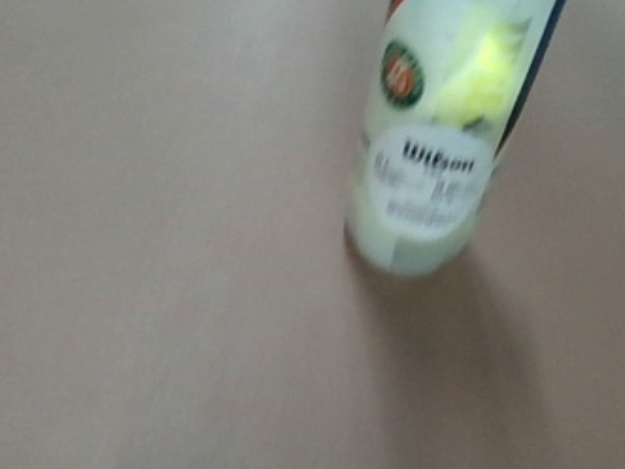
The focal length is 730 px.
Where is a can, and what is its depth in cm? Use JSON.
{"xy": [439, 193], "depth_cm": 35.7}
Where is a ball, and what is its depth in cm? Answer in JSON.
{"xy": [486, 65], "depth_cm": 30.2}
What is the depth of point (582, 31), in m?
0.64
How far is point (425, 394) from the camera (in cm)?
35.8
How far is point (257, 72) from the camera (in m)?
0.51
